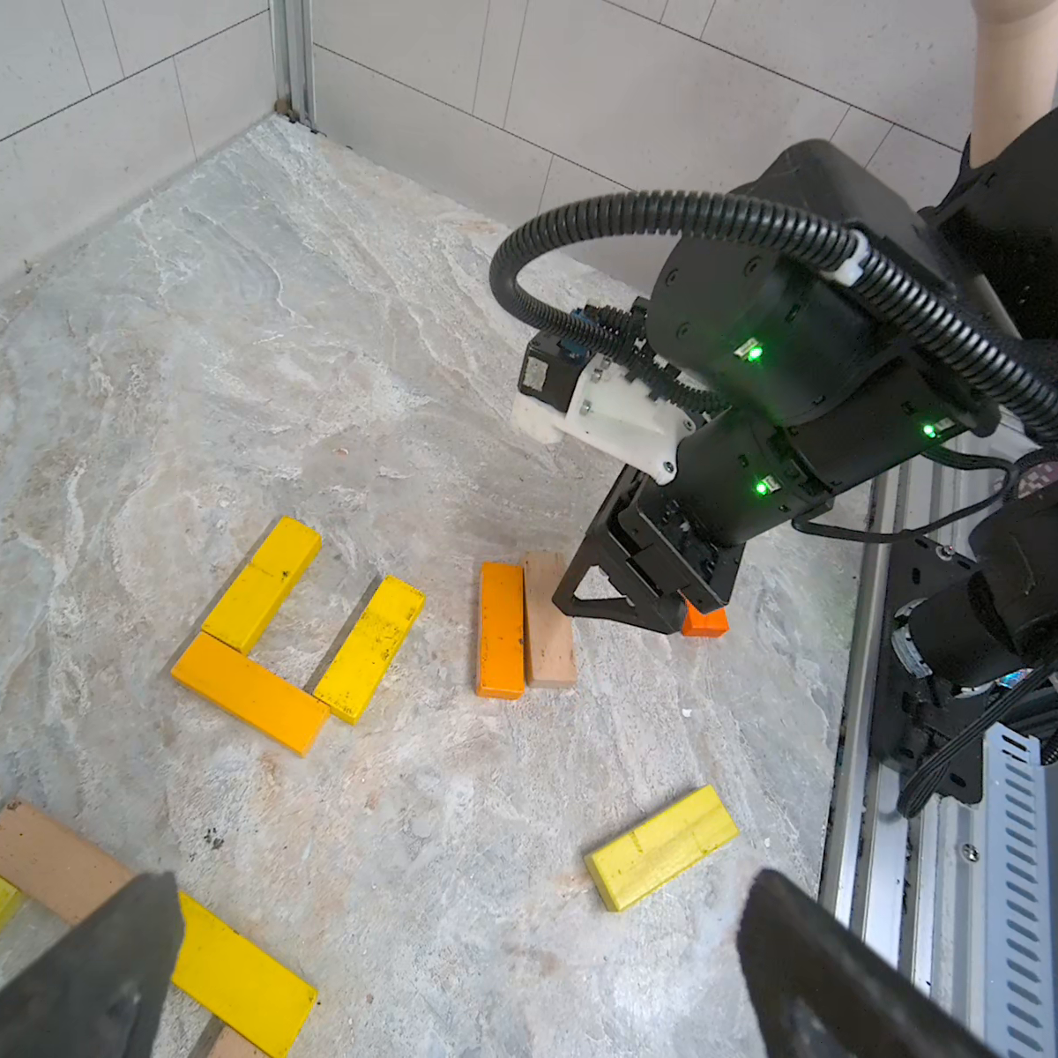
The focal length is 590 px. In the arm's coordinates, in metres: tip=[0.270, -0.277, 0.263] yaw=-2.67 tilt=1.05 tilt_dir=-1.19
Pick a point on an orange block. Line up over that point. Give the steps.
Orange block: at (504, 578)
Spot straight below the gripper: (390, 938)
Error right in the image ≈ 0.066 m
Error up in the image ≈ 0.197 m
Image right, in the arm's axes = (cos(yaw), sin(yaw)) = (cos(-2.67), sin(-2.67)) = (-0.891, -0.454)
Image up, in the arm's axes = (-sin(yaw), cos(yaw)) = (0.454, -0.891)
Move = error right × image right + error up × image up = 0.066 × (-0.891, -0.454) + 0.197 × (0.454, -0.891) = (0.031, -0.205) m
Target = tip + move = (0.270, -0.277) + (0.031, -0.205) = (0.301, -0.482) m
Length of the move = √(0.031² + (-0.205)²) = 0.207 m
Already lined up (within 0.02 m)? 0.207 ≥ 0.02, so no
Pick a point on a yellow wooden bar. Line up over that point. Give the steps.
Yellow wooden bar: at (257, 592)
Spot straight below the gripper: (390, 938)
Error right in the image ≈ -0.093 m
Error up in the image ≈ 0.172 m
Image right, in the arm's axes = (cos(yaw), sin(yaw)) = (cos(-2.67), sin(-2.67)) = (-0.891, -0.454)
Image up, in the arm's axes = (-sin(yaw), cos(yaw)) = (0.454, -0.891)
Move = error right × image right + error up × image up = -0.093 × (-0.891, -0.454) + 0.172 × (0.454, -0.891) = (0.161, -0.111) m
Target = tip + move = (0.270, -0.277) + (0.161, -0.111) = (0.431, -0.388) m
Length of the move = √(0.161² + (-0.111)²) = 0.196 m
Already lined up (within 0.02 m)? 0.196 ≥ 0.02, so no
